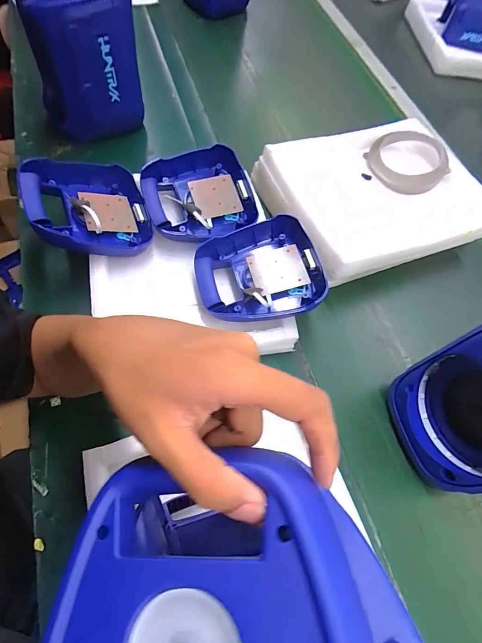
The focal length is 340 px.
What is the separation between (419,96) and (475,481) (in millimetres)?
1289

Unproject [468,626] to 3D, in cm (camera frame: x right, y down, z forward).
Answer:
(26.6, 36.0, 40.2)

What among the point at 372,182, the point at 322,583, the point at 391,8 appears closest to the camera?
the point at 322,583

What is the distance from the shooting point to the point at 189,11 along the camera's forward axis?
1083 mm

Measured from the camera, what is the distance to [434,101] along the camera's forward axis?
1278 mm

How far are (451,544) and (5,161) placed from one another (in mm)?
1673

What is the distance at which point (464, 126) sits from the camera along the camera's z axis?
133.0 cm

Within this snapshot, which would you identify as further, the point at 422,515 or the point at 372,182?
the point at 372,182

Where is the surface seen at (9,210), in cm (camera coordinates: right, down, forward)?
(-82.6, -38.7, 117.8)

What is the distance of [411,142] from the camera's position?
74.6cm

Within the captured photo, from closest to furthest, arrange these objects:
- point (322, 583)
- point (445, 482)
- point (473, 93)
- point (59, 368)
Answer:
point (322, 583) → point (59, 368) → point (445, 482) → point (473, 93)

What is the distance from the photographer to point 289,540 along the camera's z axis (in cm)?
15.2

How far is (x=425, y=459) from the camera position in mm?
459

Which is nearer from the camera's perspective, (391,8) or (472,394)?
(472,394)

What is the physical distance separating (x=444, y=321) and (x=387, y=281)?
0.693 ft

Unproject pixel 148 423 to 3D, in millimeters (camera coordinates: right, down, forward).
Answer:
(-47, 52, 166)

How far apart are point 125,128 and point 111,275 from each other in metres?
0.348

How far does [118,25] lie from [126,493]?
694mm

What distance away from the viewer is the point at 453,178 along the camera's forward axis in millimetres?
730

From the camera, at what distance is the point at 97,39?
0.571 metres

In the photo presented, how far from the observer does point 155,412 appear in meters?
0.168

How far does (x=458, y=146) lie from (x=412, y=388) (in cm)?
126.8

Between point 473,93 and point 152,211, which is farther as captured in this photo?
point 473,93
